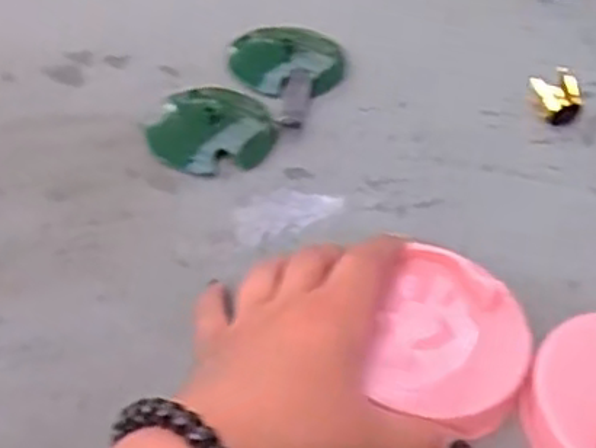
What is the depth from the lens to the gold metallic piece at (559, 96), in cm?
51.5
